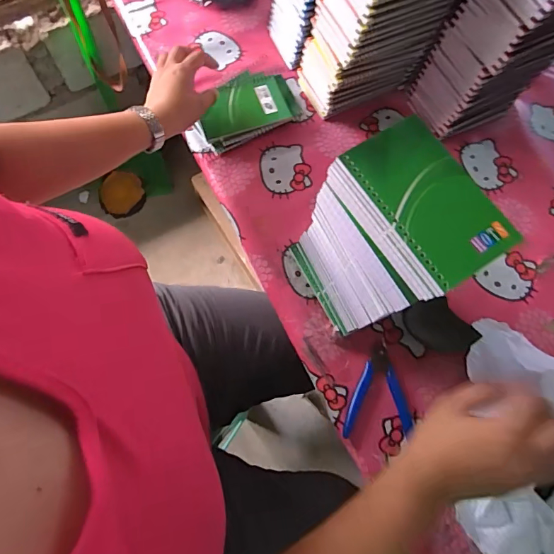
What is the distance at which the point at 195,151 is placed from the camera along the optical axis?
61.1 cm

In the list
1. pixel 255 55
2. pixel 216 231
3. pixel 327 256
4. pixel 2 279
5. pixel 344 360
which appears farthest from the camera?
pixel 216 231

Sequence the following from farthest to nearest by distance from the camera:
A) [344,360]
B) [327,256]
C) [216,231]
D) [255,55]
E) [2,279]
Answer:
[216,231], [255,55], [344,360], [327,256], [2,279]

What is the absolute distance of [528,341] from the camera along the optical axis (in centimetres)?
57.1

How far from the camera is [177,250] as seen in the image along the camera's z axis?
4.275 ft

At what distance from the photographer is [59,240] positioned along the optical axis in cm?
26.0

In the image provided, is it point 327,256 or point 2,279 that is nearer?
point 2,279

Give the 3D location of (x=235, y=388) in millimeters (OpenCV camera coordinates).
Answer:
(-56, 146, 570)

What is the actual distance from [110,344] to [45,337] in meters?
0.044

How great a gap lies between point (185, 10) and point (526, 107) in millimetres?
570

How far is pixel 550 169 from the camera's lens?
644mm

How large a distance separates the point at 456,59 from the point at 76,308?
54.2cm

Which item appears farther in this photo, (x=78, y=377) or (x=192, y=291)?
(x=192, y=291)

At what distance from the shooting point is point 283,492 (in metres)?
0.556

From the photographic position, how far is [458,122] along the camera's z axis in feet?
2.047

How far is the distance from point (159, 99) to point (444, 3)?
36.5cm

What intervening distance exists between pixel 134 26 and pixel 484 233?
2.061ft

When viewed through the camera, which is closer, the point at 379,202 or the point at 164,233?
the point at 379,202

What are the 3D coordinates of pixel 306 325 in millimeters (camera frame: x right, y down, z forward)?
(35, 60, 554)

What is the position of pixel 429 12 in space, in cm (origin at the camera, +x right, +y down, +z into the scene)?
(18.6, -32.4, 50.1)

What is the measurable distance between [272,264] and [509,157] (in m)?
0.394

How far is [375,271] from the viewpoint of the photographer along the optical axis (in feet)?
1.279

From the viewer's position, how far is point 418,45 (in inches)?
21.86
